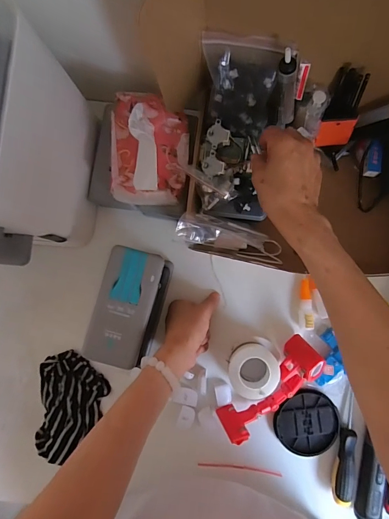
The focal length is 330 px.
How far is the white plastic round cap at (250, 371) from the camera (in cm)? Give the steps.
Endpoints: (254, 341), (254, 401)
Real size: about 8.1 cm
Apparent size = 401 - 341 = 60 px
Distance = focal length * real size / apparent size = 330 * 8.1 / 60 = 44.5 cm
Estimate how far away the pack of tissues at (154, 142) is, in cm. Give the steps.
Endpoints: (149, 93), (149, 205)
Real size: about 14.0 cm
Apparent size = 205 - 93 = 112 px
Distance = focal length * real size / apparent size = 330 * 14.0 / 112 = 41.2 cm
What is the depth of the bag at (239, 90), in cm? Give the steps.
Endpoints: (244, 36), (244, 135)
Real size: about 11.9 cm
Apparent size = 135 - 36 = 99 px
Distance = focal length * real size / apparent size = 330 * 11.9 / 99 = 39.7 cm
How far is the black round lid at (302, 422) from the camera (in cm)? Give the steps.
Endpoints: (305, 388), (305, 457)
Real size: about 9.7 cm
Apparent size = 457 - 388 = 69 px
Distance = focal length * real size / apparent size = 330 * 9.7 / 69 = 46.4 cm
